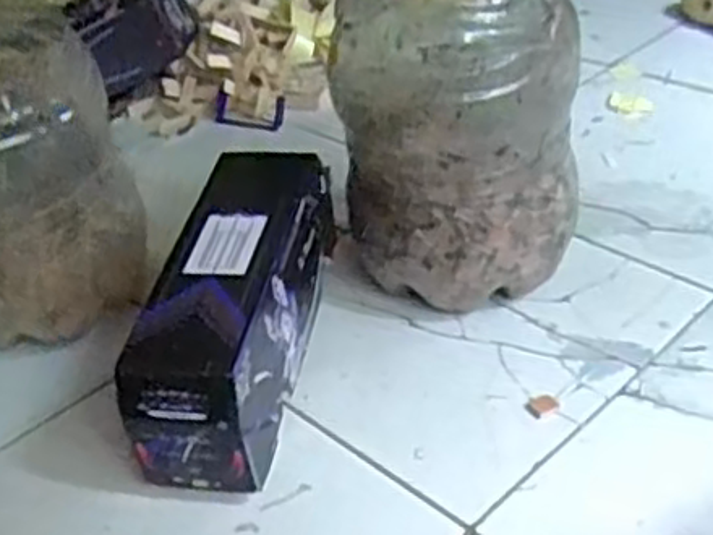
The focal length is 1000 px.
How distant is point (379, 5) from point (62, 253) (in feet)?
1.311

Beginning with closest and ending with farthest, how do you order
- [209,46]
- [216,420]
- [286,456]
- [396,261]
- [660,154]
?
[216,420] → [286,456] → [396,261] → [660,154] → [209,46]

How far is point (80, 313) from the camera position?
102.8cm

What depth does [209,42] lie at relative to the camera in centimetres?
146.4

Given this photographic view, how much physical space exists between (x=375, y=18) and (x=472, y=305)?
0.322 metres

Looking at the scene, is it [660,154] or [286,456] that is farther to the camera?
[660,154]

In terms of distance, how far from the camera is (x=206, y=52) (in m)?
1.459

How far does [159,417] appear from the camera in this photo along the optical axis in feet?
2.608

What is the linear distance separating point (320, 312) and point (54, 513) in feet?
1.066

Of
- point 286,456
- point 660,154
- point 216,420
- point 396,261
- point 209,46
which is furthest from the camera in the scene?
point 209,46

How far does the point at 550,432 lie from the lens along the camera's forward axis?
2.929 ft

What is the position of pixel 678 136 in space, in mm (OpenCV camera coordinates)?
(404, -164, 1253)

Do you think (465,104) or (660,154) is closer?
(465,104)

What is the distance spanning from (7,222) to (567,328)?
552mm

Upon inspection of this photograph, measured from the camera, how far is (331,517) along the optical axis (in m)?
0.833

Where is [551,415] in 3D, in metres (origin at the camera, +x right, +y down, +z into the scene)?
(0.178, 0.135, 0.907)

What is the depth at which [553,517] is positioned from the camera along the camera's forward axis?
2.686ft

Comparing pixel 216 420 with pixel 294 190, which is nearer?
pixel 216 420

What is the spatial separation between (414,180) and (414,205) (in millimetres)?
26

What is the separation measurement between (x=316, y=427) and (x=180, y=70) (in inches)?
28.97

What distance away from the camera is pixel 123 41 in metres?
1.394

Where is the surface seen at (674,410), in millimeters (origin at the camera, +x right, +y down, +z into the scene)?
(285, 128, 893)

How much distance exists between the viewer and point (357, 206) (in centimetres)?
101.2
